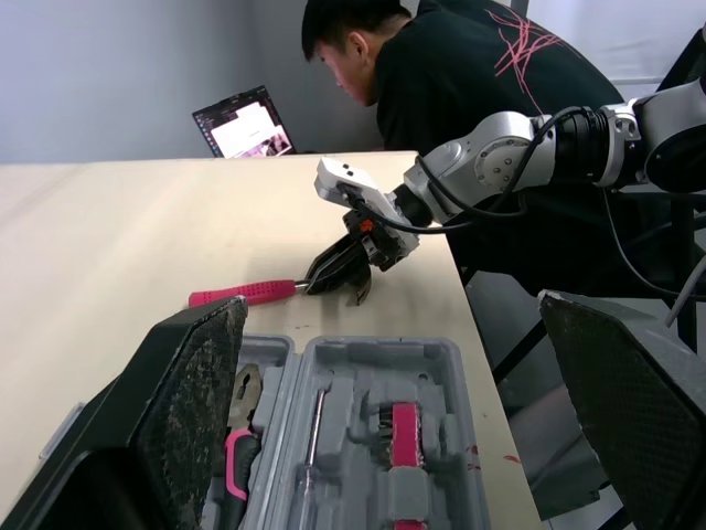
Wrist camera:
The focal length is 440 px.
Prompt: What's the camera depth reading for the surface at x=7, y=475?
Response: 27.1 cm.

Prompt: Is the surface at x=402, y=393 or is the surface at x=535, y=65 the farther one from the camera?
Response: The surface at x=535, y=65.

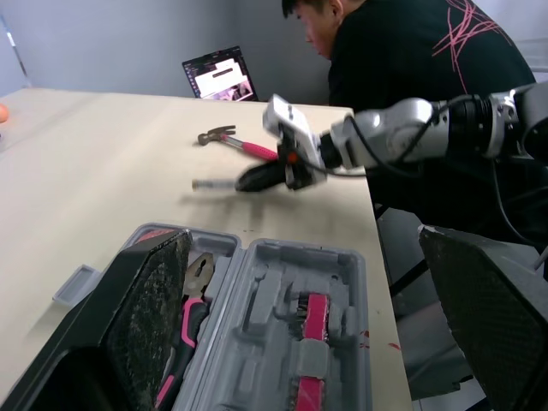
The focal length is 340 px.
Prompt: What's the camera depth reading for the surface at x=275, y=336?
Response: 27.2 cm.

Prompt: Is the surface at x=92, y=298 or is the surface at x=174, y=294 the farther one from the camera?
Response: The surface at x=174, y=294.

